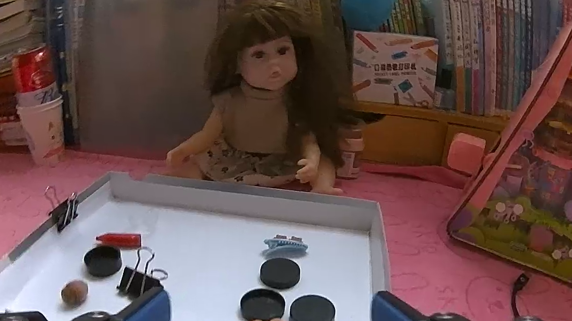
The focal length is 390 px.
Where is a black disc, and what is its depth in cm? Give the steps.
Pixel: (259, 304)
Endpoints: (240, 305), (285, 304)
Span in the image = √((285 - 240)² + (305 - 304)²) = 45 px
Real span ≈ 3.4 cm
Distance = focal length × real span / span in the image = 390 × 3.4 / 45 = 29.5 cm
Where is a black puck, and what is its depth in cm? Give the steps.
Pixel: (311, 311)
Endpoints: (289, 315), (334, 315)
Span in the image = 334 - 289 = 45 px
Real span ≈ 3.2 cm
Distance = focal length × real span / span in the image = 390 × 3.2 / 45 = 27.7 cm
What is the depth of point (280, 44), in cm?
40.0
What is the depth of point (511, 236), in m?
0.327
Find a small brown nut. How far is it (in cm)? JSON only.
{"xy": [73, 292], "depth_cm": 26.5}
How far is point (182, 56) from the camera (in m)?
0.510
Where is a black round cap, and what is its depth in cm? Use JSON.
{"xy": [102, 260], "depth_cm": 30.9}
